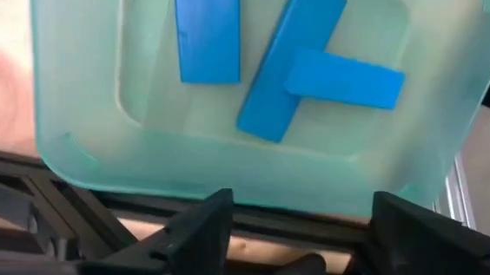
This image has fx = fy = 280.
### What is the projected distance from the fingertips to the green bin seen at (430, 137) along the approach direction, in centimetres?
Approx. 6.2cm.

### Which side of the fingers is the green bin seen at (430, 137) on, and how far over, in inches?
From here, 3.2in right.

